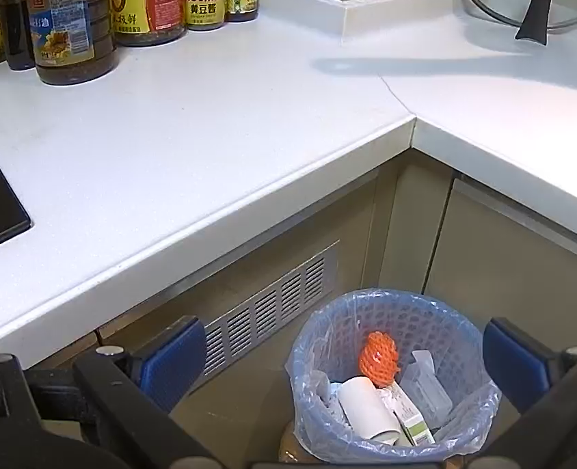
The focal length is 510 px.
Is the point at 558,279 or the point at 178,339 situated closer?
the point at 178,339

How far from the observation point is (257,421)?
0.654m

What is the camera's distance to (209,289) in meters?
0.453

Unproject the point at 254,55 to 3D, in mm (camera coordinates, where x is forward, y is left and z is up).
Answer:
(649, 48, 237)

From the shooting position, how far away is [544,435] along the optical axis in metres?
0.066

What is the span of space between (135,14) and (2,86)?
0.683 ft

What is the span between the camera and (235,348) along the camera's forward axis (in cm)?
53.3

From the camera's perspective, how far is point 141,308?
0.378 meters

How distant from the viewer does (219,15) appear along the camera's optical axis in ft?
2.365

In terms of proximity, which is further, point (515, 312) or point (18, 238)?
point (515, 312)

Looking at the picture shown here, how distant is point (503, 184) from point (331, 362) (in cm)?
31.3

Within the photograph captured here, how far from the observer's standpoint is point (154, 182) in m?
0.419

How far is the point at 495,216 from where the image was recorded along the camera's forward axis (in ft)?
1.726

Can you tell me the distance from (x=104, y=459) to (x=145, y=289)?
309 millimetres

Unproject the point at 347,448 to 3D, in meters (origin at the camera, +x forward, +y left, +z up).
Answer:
(0.497, -0.057, -0.224)

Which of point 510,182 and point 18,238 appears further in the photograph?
point 510,182

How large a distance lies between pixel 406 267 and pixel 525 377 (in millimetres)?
576

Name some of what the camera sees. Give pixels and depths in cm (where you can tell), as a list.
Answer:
- white L-shaped counter [236, 124]: 49.8 cm
- white paper roll [369, 407]: 60.7 cm
- orange net [379, 357]
- small green-and-white box [417, 428]: 58.3 cm
- blue mesh bin [393, 315]
